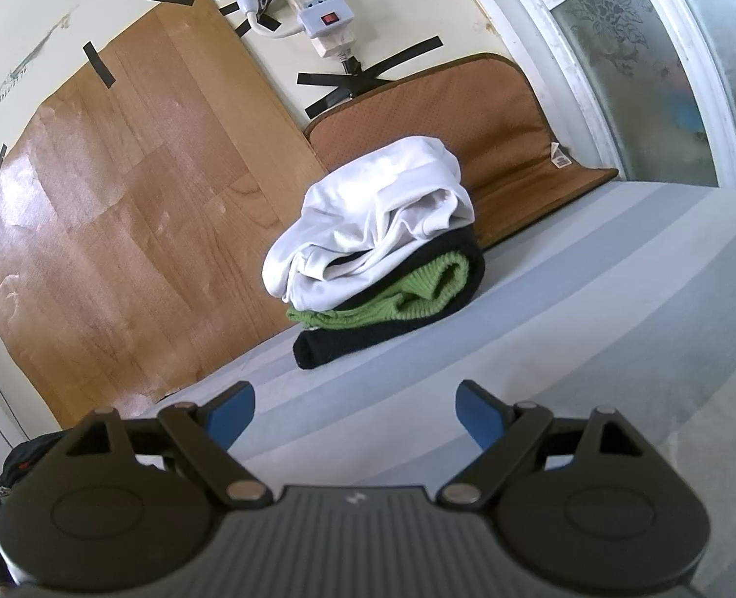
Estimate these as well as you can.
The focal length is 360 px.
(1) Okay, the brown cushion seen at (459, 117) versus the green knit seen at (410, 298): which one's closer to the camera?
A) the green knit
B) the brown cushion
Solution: A
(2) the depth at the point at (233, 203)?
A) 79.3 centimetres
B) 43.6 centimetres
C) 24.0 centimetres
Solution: B
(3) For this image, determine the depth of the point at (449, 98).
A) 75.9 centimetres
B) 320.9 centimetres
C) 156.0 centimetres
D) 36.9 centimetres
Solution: D
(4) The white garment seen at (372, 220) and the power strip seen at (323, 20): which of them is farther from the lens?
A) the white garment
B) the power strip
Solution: B
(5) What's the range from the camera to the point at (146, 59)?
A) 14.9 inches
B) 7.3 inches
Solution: A
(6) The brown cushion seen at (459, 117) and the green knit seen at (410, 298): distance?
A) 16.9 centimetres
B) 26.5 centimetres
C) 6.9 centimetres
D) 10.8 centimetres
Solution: B
